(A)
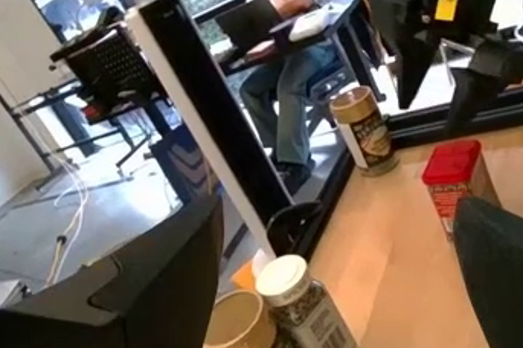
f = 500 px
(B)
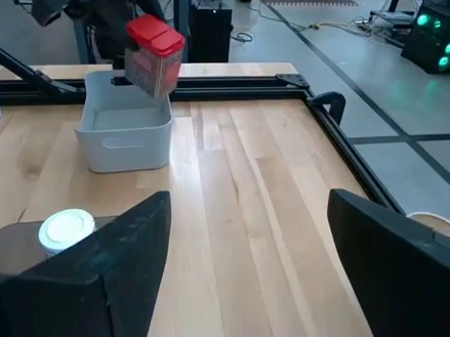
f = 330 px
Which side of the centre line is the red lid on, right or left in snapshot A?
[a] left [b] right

b

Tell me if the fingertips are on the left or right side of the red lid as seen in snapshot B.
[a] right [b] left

a

